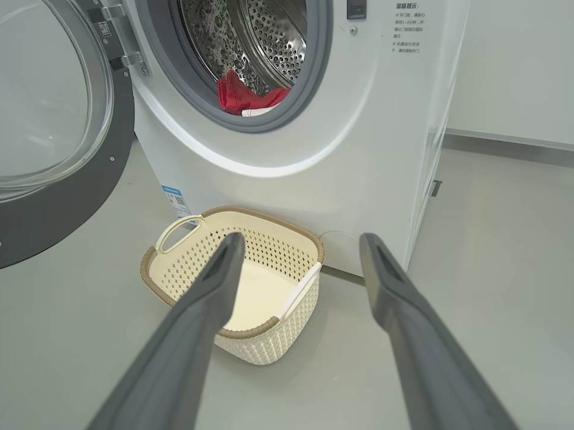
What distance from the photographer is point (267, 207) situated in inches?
23.17

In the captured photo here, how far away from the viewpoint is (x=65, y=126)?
45.9 centimetres

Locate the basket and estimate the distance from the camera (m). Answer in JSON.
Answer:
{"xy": [266, 346], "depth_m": 0.441}

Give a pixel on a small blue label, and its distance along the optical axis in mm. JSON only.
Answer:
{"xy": [177, 200], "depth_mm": 731}

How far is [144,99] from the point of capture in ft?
1.915

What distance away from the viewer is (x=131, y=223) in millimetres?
890

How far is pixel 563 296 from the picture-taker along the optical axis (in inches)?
21.14

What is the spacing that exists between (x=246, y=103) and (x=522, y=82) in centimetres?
75.2

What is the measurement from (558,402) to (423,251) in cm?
34.6

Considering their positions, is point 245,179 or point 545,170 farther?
point 545,170

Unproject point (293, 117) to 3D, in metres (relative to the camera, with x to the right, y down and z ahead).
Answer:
(0.011, -0.148, 0.463)

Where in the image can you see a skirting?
[552,149]

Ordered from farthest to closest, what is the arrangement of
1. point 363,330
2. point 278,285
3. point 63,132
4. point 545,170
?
point 545,170 > point 278,285 > point 363,330 > point 63,132

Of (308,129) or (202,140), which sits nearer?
(308,129)

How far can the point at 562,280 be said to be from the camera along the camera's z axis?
1.852ft

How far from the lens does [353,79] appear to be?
1.268 ft

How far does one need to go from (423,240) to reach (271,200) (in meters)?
0.385

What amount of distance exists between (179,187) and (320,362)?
486 millimetres

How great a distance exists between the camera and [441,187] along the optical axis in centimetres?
84.9

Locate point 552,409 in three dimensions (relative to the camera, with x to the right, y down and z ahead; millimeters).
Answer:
(392, 287, 391)
